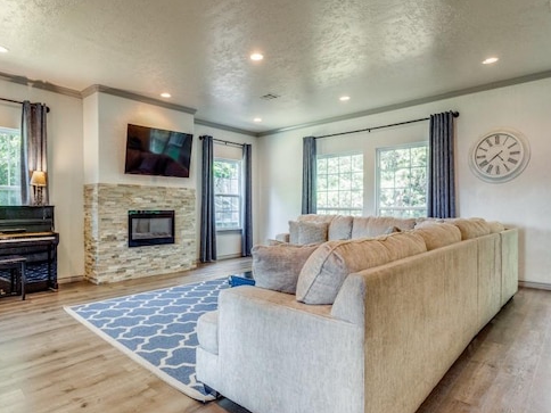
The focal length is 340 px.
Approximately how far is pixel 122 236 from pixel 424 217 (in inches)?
184

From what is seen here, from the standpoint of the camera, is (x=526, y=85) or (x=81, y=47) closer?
(x=81, y=47)

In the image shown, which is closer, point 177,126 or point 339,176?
point 177,126

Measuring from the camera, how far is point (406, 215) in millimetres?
6122

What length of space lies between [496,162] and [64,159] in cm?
627

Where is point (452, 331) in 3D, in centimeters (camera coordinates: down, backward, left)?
(83, -238, -115)

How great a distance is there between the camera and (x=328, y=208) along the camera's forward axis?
23.2 ft

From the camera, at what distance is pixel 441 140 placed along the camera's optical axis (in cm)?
557

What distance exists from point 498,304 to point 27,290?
5.55 meters

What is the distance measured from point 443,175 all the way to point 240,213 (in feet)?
13.2

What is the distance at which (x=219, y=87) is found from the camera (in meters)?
4.96

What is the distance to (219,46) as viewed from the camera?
368 cm

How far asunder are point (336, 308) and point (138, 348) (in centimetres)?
195

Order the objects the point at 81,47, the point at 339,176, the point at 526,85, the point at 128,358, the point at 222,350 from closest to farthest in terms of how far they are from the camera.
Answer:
1. the point at 222,350
2. the point at 128,358
3. the point at 81,47
4. the point at 526,85
5. the point at 339,176

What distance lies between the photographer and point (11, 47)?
11.4 ft

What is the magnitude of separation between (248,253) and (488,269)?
16.6ft

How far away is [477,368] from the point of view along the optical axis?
2.59 m

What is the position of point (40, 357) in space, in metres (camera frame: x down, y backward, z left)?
(1.16, -2.43, 1.80)

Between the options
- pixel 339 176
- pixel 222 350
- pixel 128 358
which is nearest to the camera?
pixel 222 350

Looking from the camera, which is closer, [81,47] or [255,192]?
[81,47]

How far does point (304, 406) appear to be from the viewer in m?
1.54

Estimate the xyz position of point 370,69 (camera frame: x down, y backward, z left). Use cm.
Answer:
(-173, -454, -118)

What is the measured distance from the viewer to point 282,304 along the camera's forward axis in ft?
5.48
